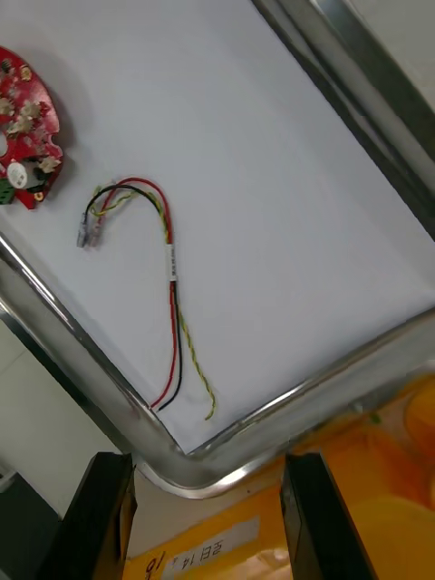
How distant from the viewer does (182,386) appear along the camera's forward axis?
0.25 m

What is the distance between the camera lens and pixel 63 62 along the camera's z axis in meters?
0.21

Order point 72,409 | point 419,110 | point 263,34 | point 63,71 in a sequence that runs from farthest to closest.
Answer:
point 72,409, point 63,71, point 263,34, point 419,110

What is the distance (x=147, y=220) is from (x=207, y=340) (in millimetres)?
87

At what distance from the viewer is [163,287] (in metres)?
0.24

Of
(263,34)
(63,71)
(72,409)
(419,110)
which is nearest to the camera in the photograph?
(419,110)

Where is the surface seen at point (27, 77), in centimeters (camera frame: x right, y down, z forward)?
(-10.4, -12.1, 20.2)

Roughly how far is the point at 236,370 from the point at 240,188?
0.12 meters

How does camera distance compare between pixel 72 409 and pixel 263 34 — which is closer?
pixel 263 34

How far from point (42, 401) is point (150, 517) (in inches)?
5.23

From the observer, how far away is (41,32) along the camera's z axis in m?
0.21

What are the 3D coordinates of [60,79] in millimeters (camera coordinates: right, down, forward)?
(-91, -128, 214)

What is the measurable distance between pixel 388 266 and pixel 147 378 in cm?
17.4

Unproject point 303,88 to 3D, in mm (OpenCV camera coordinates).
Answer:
(49, -107, 188)

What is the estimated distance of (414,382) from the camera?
18.9cm

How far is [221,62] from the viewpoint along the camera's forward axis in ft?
0.63

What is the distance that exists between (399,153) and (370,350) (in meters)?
0.11

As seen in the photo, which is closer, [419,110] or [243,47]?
[419,110]

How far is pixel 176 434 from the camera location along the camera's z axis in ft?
0.86

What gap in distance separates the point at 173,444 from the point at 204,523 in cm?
7.8

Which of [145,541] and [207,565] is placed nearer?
[207,565]

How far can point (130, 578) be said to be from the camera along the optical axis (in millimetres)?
287

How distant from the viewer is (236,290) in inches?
8.87
